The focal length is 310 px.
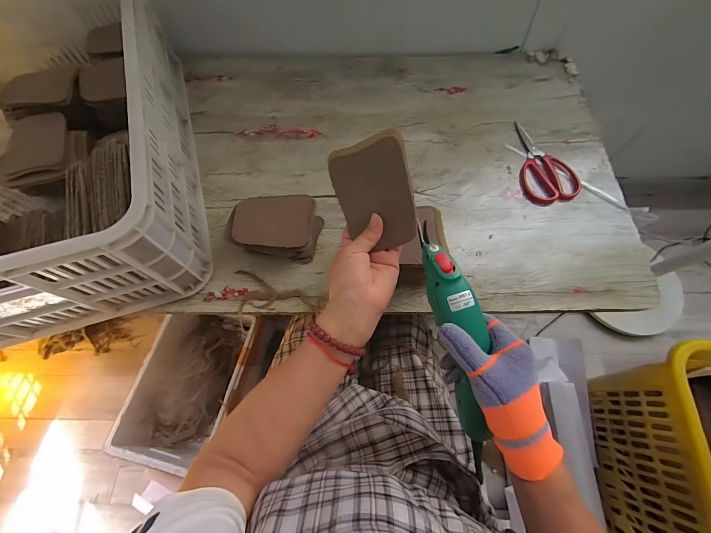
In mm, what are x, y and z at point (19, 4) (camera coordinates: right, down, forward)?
(-719, -562, 656)

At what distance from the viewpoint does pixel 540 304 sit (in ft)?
1.608

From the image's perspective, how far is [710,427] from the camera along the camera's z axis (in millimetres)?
660

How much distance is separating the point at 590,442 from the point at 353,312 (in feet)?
3.062

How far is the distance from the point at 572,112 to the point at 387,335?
0.620 meters

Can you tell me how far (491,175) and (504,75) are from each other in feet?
0.932

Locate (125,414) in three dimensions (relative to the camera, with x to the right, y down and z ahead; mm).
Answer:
(-592, 382, 789)

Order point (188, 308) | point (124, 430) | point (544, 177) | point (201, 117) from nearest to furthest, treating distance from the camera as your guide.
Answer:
1. point (188, 308)
2. point (544, 177)
3. point (201, 117)
4. point (124, 430)

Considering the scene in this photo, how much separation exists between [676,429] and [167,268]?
0.956m

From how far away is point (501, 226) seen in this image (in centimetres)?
54.2

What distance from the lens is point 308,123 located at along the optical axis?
647 millimetres

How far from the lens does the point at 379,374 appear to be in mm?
534

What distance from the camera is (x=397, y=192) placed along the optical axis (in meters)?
0.336

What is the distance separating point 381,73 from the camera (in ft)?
2.328

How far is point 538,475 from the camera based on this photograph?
258 mm

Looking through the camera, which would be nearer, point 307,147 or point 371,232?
point 371,232

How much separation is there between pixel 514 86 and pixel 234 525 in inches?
33.96

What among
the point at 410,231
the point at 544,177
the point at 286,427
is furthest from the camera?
the point at 544,177

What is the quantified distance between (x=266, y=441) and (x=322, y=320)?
0.416 feet

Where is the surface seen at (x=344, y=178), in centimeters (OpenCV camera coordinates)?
(-1.3, -10.3, 35.6)

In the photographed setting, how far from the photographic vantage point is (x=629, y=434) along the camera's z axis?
0.715 metres

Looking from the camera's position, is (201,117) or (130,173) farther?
(201,117)

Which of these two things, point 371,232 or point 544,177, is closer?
point 371,232
